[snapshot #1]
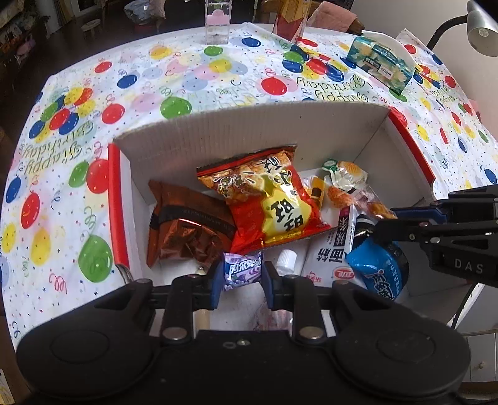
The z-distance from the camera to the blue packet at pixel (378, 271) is 174 mm.
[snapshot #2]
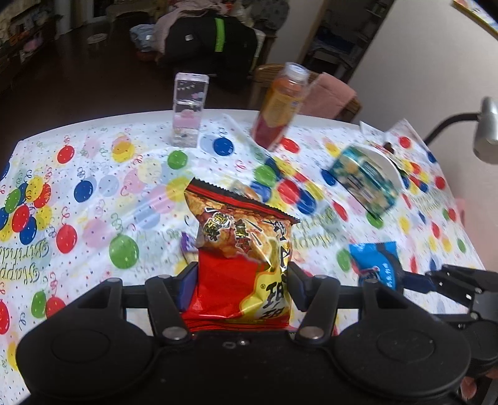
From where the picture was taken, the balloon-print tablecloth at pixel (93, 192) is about 327 mm away.
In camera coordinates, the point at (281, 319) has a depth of 127 mm.
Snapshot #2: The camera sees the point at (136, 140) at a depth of 403 mm.
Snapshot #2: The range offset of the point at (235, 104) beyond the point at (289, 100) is 1326 mm.
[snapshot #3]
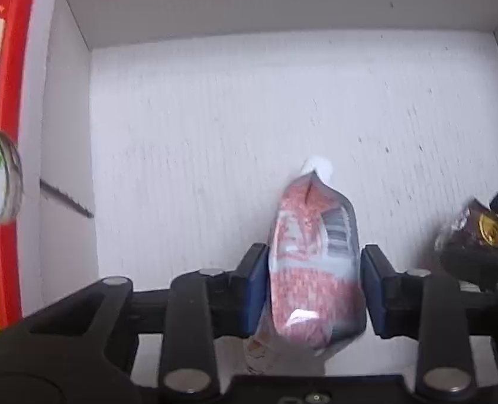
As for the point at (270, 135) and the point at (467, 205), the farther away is the point at (270, 135).
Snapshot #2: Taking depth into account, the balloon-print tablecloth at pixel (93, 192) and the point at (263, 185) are 302 mm apart.
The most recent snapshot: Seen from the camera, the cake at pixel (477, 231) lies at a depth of 193 mm.
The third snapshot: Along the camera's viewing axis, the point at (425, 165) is 241 mm out.
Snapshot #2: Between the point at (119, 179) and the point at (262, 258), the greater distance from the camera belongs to the point at (119, 179).
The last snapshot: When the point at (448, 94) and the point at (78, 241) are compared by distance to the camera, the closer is the point at (78, 241).
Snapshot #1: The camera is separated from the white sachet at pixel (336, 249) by 200 mm.
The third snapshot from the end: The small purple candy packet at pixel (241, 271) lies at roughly 156 mm from the camera.
